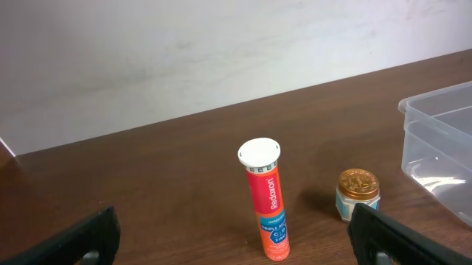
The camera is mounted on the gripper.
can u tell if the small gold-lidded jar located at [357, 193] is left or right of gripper right
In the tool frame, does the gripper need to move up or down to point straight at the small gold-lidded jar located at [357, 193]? down
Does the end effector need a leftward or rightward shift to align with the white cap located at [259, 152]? right
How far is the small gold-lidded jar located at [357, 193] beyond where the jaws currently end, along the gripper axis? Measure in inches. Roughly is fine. about 5 inches
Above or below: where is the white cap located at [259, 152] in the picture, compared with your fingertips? above
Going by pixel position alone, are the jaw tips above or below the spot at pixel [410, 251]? above
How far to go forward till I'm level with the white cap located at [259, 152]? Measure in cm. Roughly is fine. about 9 centimeters
